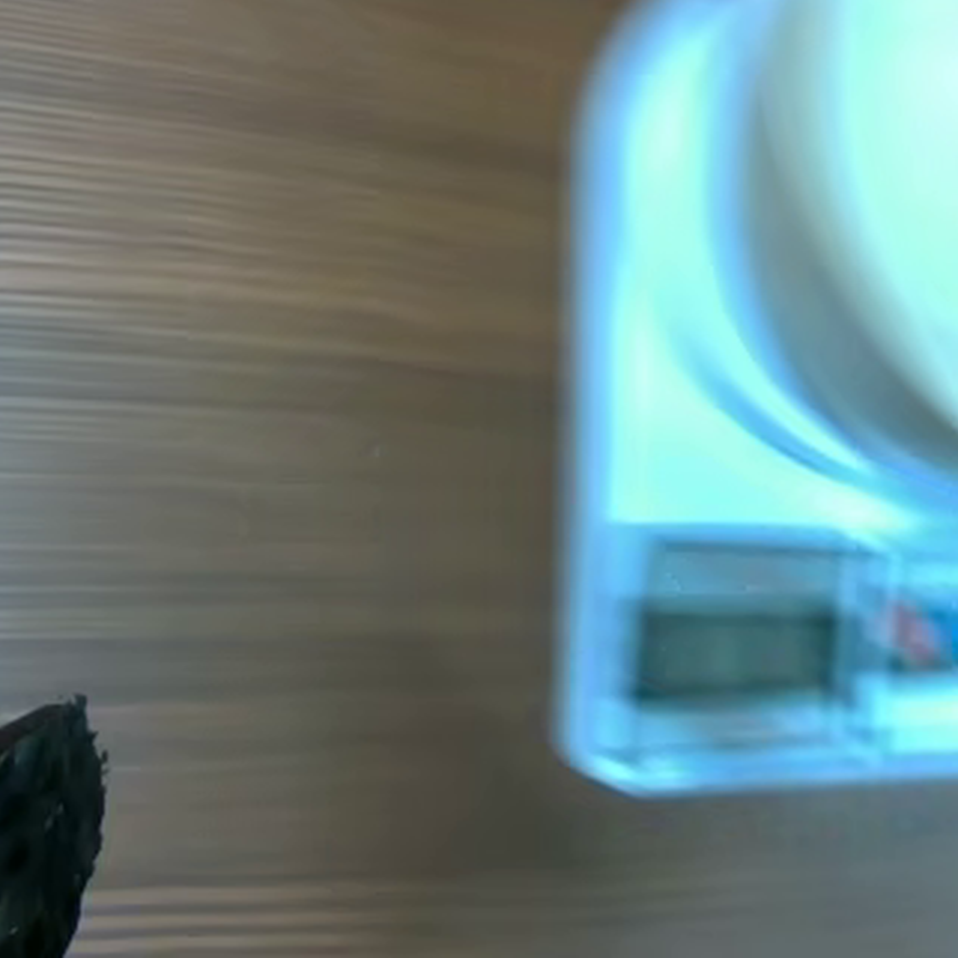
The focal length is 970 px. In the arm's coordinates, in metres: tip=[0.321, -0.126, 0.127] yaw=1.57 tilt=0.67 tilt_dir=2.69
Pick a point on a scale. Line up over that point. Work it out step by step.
Scale: pixel (831, 598)
Spot straight below the gripper: (368, 643)
Error right in the picture ≈ 0.113 m
Error up in the picture ≈ 0.011 m
Picture right, in the arm's axes = (cos(yaw), sin(yaw)) = (cos(1.57), sin(1.57)) = (0.001, 1.000)
Picture up, in the arm's axes = (-sin(yaw), cos(yaw)) = (-1.000, 0.001)
Move = error right × picture right + error up × picture up = 0.113 × (0.001, 1.000) + 0.011 × (-1.000, 0.001) = (-0.011, 0.113) m
Target = tip + move = (0.321, -0.126) + (-0.011, 0.113) = (0.310, -0.013) m
Distance to move = √((-0.011)² + 0.113²) = 0.114 m
Lined up to begin with (within 0.02 m)? 0.114 ≥ 0.02, so no
